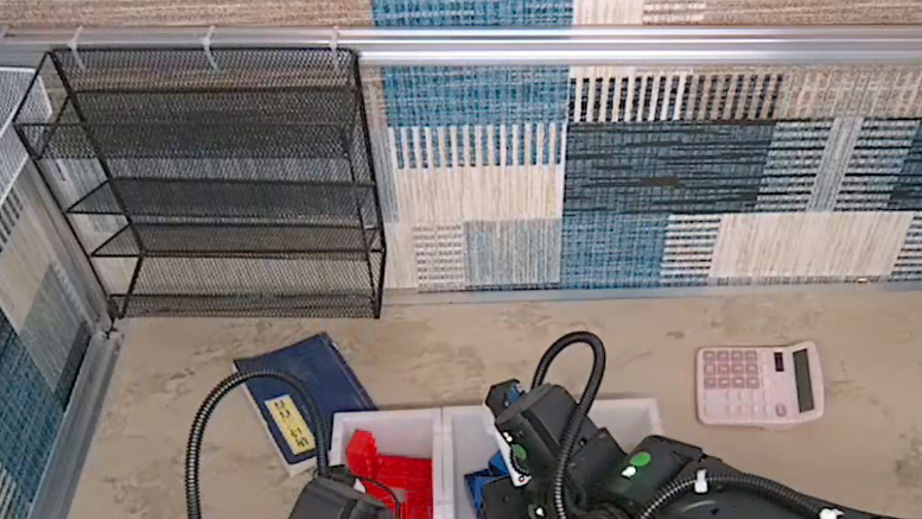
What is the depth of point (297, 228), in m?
1.177
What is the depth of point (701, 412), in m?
1.092
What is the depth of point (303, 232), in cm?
118.0
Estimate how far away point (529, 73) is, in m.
1.016
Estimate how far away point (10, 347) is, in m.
1.046
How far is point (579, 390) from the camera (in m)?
1.131
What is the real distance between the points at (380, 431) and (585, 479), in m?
0.388
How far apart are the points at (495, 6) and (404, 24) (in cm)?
10.0
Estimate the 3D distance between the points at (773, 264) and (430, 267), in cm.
47.5
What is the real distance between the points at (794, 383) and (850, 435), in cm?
9.2
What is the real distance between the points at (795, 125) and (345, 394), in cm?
63.6
